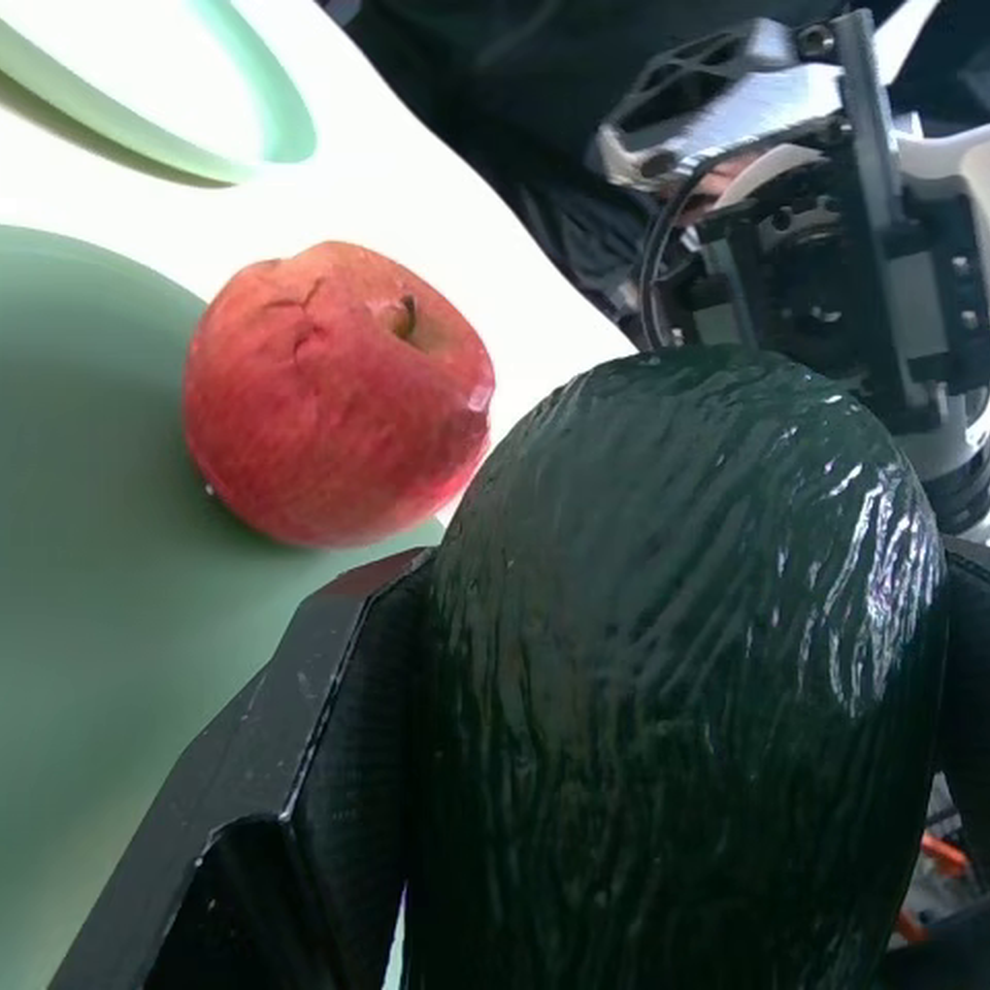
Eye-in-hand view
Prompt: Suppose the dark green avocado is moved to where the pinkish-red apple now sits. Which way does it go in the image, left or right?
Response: left

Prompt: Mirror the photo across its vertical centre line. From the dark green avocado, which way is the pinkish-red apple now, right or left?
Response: right

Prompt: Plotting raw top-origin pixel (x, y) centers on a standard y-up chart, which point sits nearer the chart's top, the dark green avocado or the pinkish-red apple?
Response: the dark green avocado

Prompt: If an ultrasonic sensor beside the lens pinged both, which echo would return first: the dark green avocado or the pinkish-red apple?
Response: the dark green avocado

